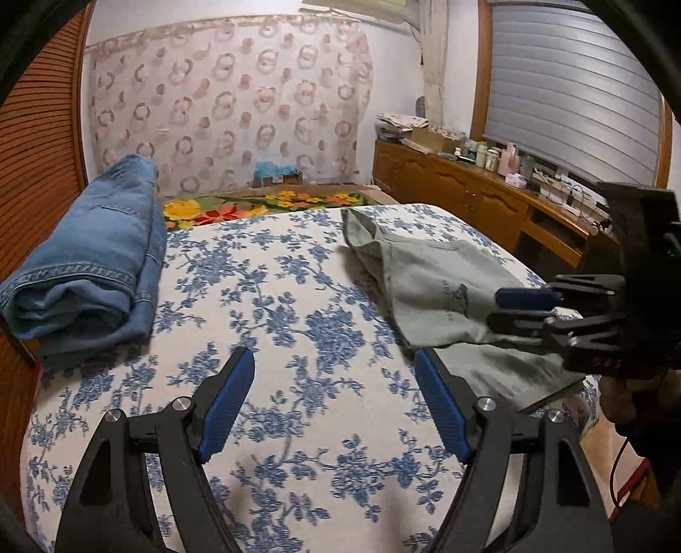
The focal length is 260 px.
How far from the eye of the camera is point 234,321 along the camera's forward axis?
22.0cm

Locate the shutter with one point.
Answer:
[570,98]

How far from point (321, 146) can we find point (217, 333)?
1.99 meters

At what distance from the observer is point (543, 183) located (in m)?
1.13

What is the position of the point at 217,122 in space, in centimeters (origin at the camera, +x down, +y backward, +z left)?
(-115.9, -146.4, 81.6)

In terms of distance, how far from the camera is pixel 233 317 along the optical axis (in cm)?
22.4

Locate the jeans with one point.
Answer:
(90, 264)

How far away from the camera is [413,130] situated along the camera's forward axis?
162.8 centimetres

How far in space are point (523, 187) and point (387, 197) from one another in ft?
2.65

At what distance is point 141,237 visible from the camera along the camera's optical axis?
0.677 feet

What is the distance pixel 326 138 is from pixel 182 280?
1.94 meters

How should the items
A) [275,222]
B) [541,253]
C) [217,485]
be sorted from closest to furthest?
[217,485] < [275,222] < [541,253]

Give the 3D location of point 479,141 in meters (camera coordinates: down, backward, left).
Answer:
(-1.076, -1.507, -1.070)

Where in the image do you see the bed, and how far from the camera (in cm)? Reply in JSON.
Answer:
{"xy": [273, 298], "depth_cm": 24.8}

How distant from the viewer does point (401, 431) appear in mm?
152

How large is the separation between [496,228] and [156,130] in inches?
89.25

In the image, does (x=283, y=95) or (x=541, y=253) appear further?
(x=283, y=95)

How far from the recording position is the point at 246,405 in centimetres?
15.9

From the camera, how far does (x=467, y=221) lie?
4.550ft

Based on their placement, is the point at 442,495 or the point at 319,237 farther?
the point at 319,237
